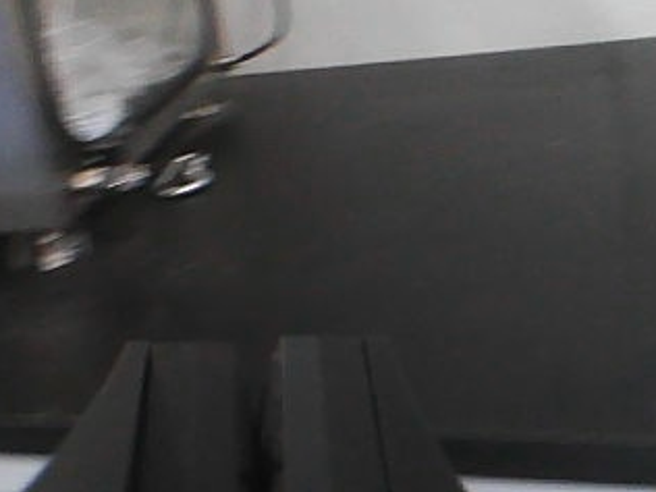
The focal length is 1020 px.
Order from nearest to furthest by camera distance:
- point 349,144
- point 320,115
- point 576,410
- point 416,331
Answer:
point 576,410, point 416,331, point 349,144, point 320,115

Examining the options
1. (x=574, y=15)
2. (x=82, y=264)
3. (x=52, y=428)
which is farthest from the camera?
(x=574, y=15)

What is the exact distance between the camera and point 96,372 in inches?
22.48

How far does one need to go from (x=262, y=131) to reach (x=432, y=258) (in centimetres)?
36.4

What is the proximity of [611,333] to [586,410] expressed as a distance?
0.237 ft

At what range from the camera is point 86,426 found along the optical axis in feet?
0.33

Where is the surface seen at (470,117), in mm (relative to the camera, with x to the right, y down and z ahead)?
(126, -115, 917)

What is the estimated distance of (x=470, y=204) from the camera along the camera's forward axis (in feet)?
2.40

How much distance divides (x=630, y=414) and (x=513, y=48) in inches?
28.96

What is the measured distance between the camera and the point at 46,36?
673mm

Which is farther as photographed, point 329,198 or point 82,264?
point 329,198

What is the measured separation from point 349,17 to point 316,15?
3.9 centimetres

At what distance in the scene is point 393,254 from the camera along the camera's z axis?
0.67 metres

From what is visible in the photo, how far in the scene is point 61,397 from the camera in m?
0.55

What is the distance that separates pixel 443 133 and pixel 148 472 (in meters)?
0.81

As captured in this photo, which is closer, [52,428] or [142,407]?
[142,407]

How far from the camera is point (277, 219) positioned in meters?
0.75

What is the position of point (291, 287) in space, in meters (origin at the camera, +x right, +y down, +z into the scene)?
(-0.023, 0.026, 0.641)

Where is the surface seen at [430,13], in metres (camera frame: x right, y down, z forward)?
(0.116, -0.262, 1.148)

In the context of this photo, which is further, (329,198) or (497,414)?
(329,198)

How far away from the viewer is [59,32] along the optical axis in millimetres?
787

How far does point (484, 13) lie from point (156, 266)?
589 mm

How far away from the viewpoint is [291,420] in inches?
3.92
